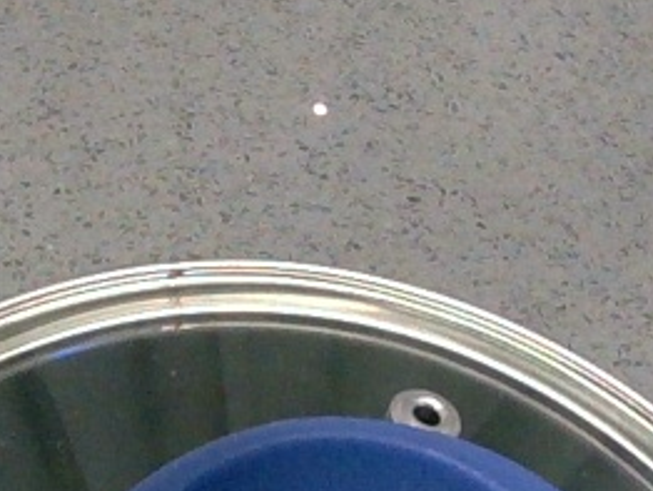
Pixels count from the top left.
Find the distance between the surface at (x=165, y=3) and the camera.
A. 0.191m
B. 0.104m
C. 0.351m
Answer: C
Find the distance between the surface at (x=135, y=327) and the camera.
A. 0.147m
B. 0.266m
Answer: A
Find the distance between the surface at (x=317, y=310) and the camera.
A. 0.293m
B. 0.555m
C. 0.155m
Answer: C
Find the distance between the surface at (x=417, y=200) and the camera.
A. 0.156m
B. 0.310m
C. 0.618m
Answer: B
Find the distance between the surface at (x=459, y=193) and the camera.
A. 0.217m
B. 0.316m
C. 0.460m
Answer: B
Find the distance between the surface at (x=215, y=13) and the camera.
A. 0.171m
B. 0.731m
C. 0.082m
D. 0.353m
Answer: D
